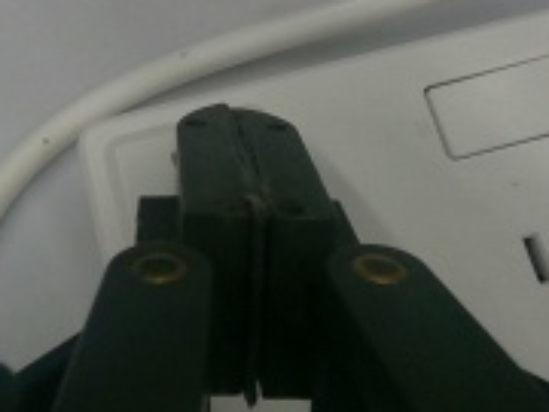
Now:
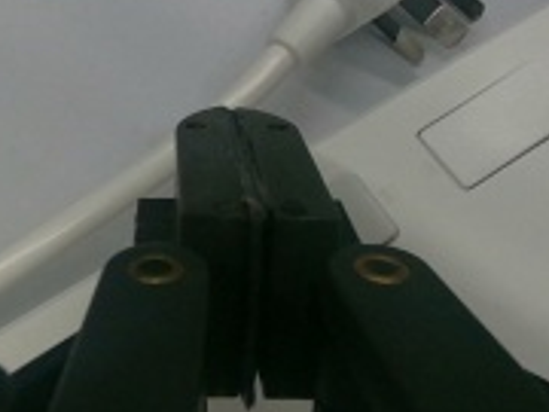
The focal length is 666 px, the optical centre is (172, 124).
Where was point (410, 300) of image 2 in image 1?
on the gripper
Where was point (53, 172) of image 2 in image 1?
out of view
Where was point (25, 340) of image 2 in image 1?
[461, 52]
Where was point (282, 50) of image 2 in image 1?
out of view
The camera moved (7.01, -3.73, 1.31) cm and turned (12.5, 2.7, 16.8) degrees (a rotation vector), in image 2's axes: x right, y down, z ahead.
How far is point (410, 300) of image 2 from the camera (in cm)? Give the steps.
Match in image 1: it moves with the camera, so can't triangulate
Estimated depth ≈ 6.5 cm
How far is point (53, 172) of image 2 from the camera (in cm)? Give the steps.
Match in image 1: out of view, so can't triangulate
Estimated depth ≈ 15.5 cm
